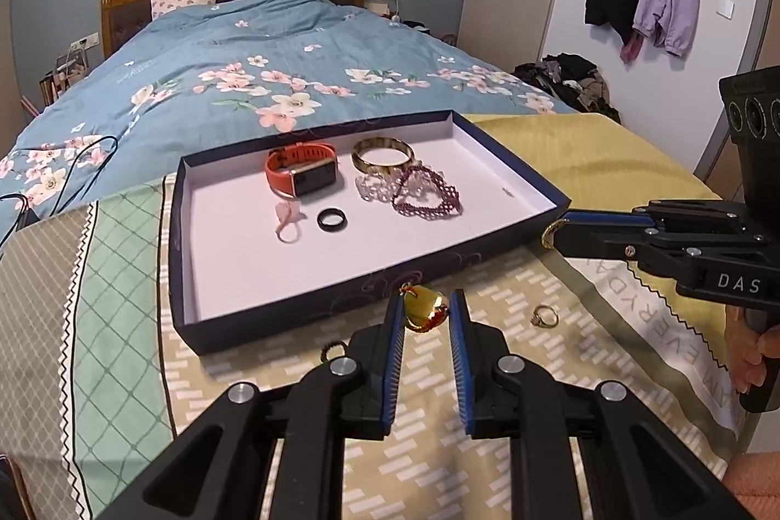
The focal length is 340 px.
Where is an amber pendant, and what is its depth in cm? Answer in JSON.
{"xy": [424, 310], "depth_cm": 12.2}
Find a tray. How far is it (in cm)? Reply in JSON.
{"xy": [366, 295], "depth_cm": 19.3}
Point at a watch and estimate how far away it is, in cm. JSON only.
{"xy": [302, 173], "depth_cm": 25.7}
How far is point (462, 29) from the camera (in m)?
2.44
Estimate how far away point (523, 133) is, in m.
0.43
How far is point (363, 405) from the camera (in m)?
0.07
